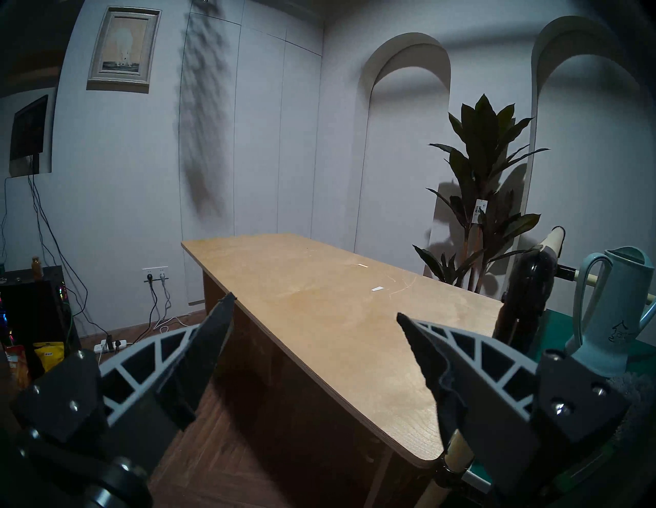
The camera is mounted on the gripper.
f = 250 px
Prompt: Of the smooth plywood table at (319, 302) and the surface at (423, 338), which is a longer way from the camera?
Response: smooth plywood table at (319, 302)

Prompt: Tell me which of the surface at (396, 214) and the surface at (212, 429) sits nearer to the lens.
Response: surface at (212, 429)

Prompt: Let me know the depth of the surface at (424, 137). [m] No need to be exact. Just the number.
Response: 1.7

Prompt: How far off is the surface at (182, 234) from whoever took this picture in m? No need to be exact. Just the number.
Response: 1.8

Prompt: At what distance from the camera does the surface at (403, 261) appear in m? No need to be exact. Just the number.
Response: 2.0

